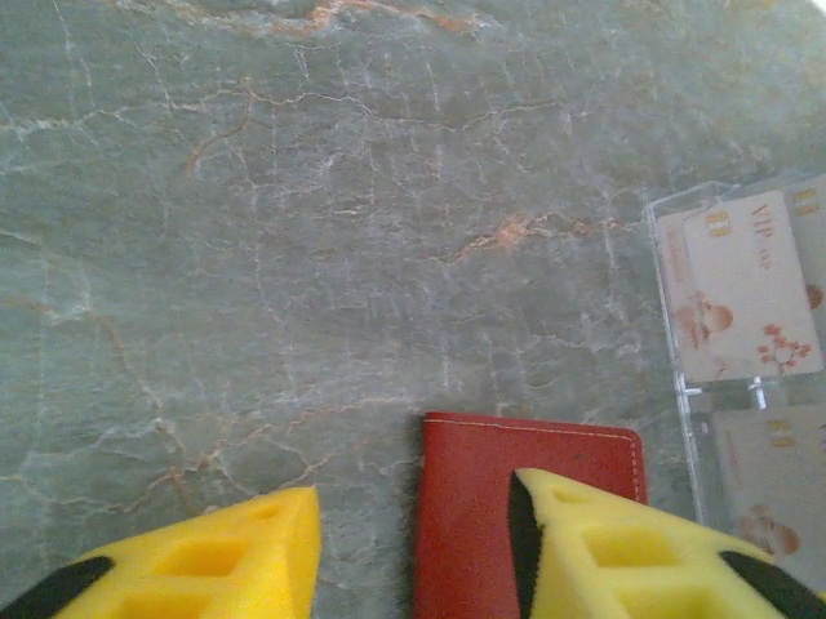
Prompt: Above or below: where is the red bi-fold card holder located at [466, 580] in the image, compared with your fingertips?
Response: Below

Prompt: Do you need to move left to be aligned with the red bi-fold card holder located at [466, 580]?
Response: No

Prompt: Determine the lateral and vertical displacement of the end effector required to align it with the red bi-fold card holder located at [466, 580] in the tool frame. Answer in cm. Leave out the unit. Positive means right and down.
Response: [1.6, 6.8]

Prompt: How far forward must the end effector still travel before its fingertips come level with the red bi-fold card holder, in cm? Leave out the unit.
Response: 3.3

